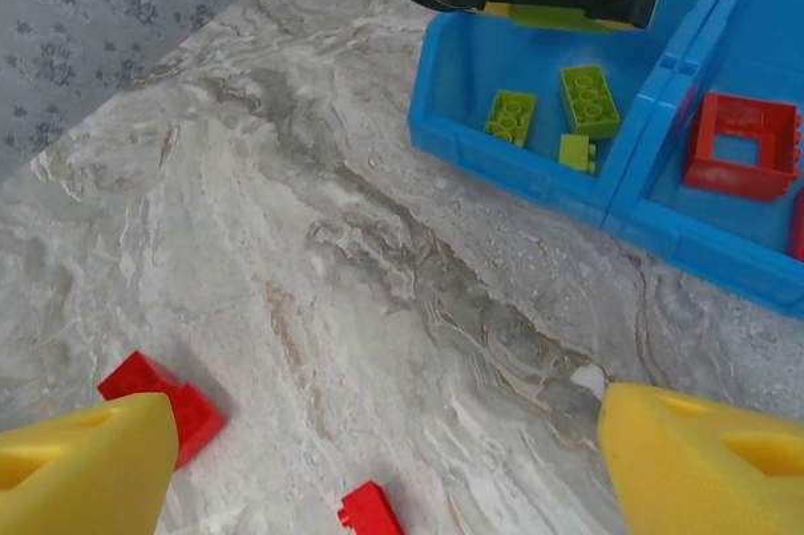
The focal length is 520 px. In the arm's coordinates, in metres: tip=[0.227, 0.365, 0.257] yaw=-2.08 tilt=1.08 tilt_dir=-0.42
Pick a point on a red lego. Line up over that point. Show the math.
Red lego: pixel (770, 124)
Going straight down, the gripper lands at: (461, 534)
Gap right in the picture ≈ 0.249 m
Gap up in the picture ≈ 0.244 m
Picture right, in the arm's axes = (cos(yaw), sin(yaw)) = (cos(-2.08), sin(-2.08)) = (-0.487, -0.873)
Picture up, in the arm's axes = (-sin(yaw), cos(yaw)) = (0.873, -0.487)
Move = gap right * picture right + gap up * picture up = 0.249 * (-0.487, -0.873) + 0.244 * (0.873, -0.487) = (0.092, -0.336) m
Target = tip + move = (0.227, 0.365) + (0.092, -0.336) = (0.319, 0.029) m
Distance to move = sqrt(0.092^2 + (-0.336)^2) = 0.348 m
Lined up already (within 0.02 m)? 0.348 >= 0.02, so no
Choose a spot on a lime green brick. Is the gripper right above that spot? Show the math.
Lime green brick: pixel (586, 97)
Going straight down, the gripper lands at: (461, 534)
Gap right in the picture ≈ 0.131 m
Gap up in the picture ≈ 0.289 m
Picture right, in the arm's axes = (cos(yaw), sin(yaw)) = (cos(-2.08), sin(-2.08)) = (-0.487, -0.873)
Picture up, in the arm's axes = (-sin(yaw), cos(yaw)) = (0.873, -0.487)
Move = gap right * picture right + gap up * picture up = 0.131 * (-0.487, -0.873) + 0.289 * (0.873, -0.487) = (0.189, -0.255) m
Target = tip + move = (0.227, 0.365) + (0.189, -0.255) = (0.416, 0.110) m
Distance to move = sqrt(0.189^2 + (-0.255)^2) = 0.317 m
Lined up (within 0.02 m)? 0.317 >= 0.02, so no
